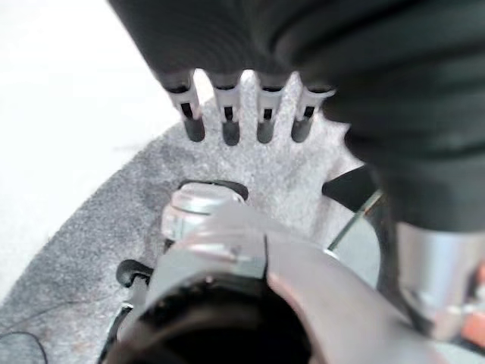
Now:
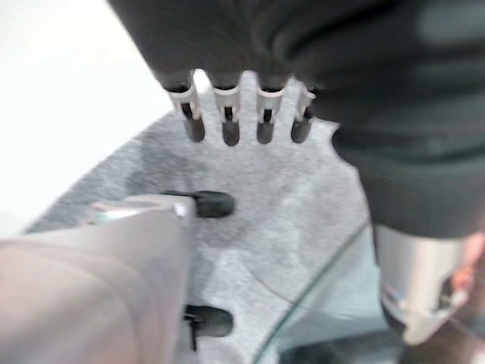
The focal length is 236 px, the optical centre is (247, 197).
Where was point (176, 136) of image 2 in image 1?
[125, 198]
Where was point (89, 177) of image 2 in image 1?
[41, 257]
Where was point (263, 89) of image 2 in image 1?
on the gripper
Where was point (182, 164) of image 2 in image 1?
[136, 224]
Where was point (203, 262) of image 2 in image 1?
hidden
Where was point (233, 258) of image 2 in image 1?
hidden
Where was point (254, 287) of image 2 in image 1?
hidden
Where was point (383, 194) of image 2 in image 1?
on the gripper
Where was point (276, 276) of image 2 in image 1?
hidden
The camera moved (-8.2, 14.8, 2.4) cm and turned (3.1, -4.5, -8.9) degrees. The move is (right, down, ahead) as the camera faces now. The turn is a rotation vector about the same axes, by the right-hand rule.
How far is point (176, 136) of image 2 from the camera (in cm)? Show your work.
In image 1: (125, 198)
Lens distortion: small
With the camera's turn undone = (125, 198) rotated by (-3.1, 4.5, 8.9) degrees = (148, 194)
Parallax in y = 194 − 136 = 58 px
Pixels from centre = 194 − 197 = -3 px
Depth = (focal length × move down − pixels from centre × move ahead) ÷ parallax = (236 × 14.8 − (-3) × 2.4) ÷ 58 = (3492.8 − (-7.2)) ÷ 58 = 3500 ÷ 58 = 60.3 cm
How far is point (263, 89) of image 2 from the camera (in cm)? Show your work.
In image 1: it moves with the camera, so can't triangulate
Depth ≈ 12.8 cm
